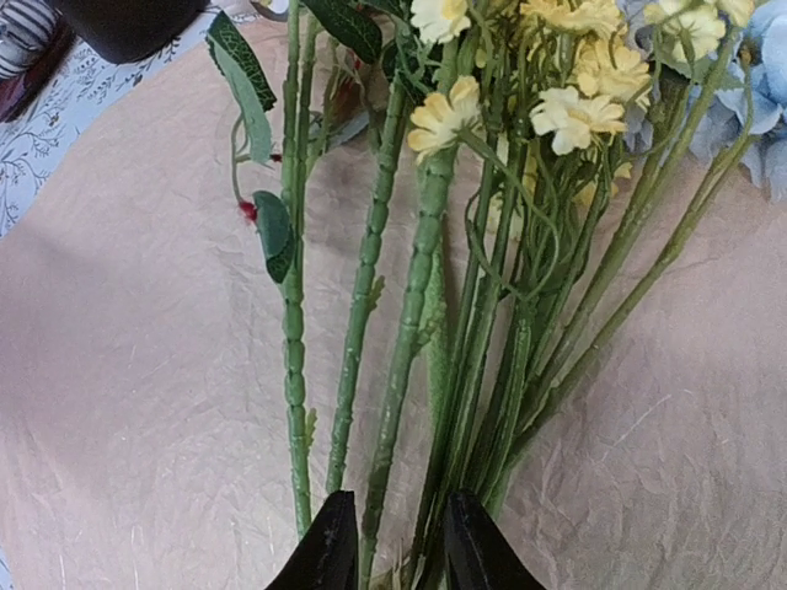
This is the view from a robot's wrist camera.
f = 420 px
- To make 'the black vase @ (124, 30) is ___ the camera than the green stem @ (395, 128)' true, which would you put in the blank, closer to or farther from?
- farther from
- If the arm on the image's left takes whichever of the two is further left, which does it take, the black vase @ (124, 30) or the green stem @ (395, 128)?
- the black vase
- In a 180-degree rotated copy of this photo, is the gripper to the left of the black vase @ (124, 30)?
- yes
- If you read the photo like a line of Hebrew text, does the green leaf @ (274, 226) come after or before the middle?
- after
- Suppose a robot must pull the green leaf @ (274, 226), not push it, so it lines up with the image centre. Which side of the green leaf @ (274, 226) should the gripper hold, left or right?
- right
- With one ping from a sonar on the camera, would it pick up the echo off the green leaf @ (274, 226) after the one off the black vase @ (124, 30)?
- no
